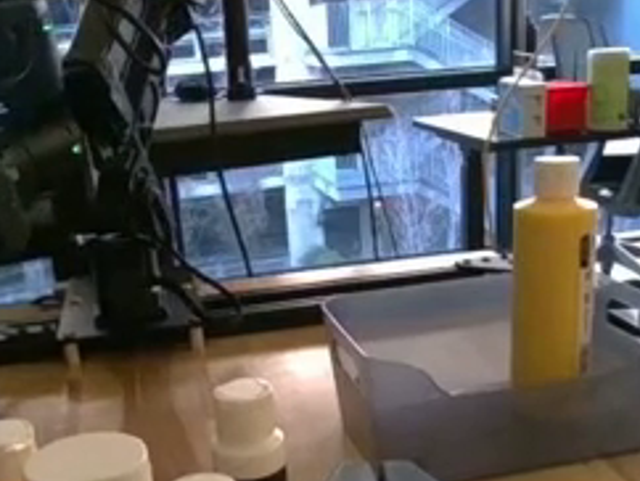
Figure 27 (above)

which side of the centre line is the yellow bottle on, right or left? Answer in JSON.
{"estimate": "right"}
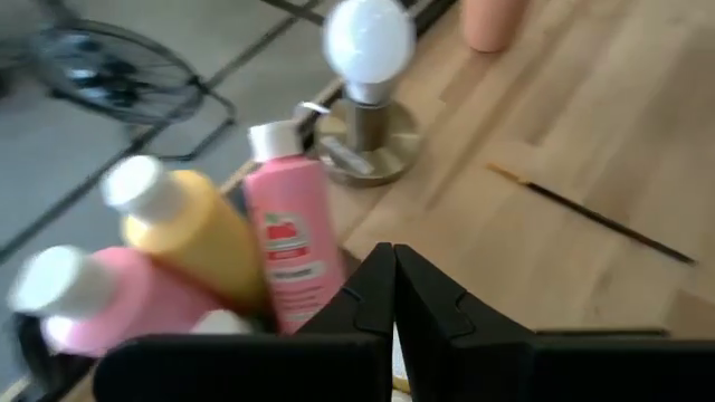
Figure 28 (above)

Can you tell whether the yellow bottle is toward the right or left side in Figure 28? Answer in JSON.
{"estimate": "left"}
